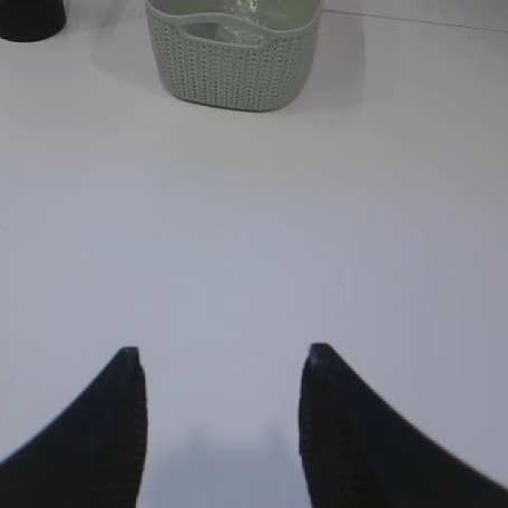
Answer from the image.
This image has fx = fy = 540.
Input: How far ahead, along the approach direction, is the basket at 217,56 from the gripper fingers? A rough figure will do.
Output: 39 centimeters
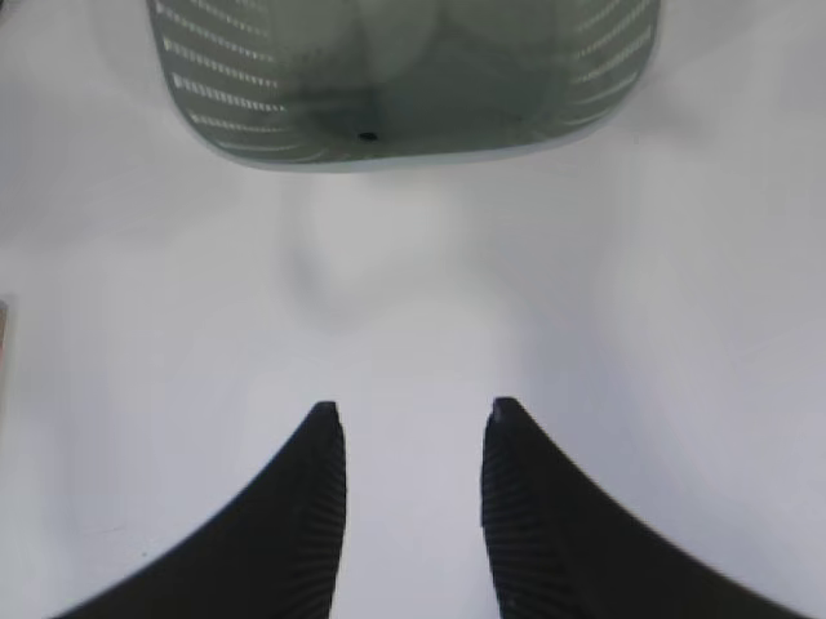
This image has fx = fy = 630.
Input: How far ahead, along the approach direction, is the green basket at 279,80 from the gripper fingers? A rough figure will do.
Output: 19 centimeters
